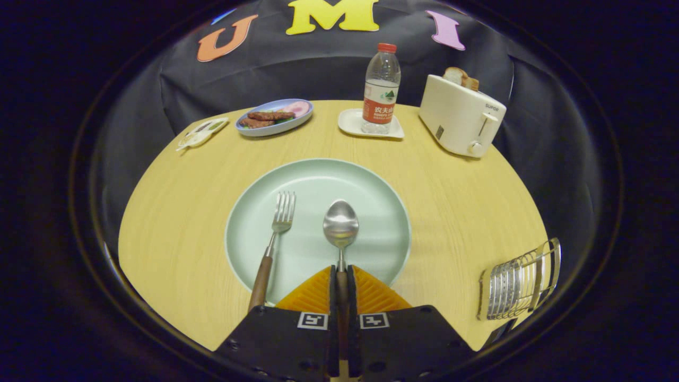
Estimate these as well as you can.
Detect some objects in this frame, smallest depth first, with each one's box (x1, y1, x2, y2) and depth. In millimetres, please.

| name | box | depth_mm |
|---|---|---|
| light green plate | [225, 159, 411, 303] | 175 |
| plastic water bottle | [361, 43, 401, 134] | 206 |
| fork with wooden handle | [248, 191, 296, 312] | 207 |
| white toaster | [419, 75, 506, 158] | 227 |
| blue oval plate | [235, 99, 314, 137] | 316 |
| brown sausage | [248, 112, 294, 121] | 331 |
| small white plate | [338, 109, 405, 138] | 369 |

